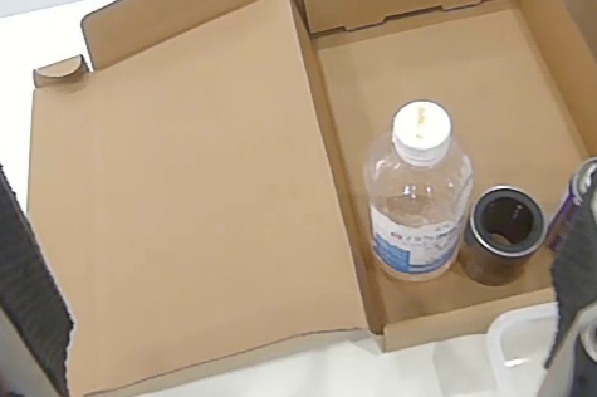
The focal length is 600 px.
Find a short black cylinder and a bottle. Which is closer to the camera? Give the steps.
Short black cylinder: at (509, 224), depth: about 41.4 cm
Bottle: at (420, 172), depth: about 33.5 cm
Depths: 33.5 < 41.4
Answer: bottle
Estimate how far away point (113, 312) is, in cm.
45.7
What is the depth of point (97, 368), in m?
0.438
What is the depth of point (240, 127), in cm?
48.4
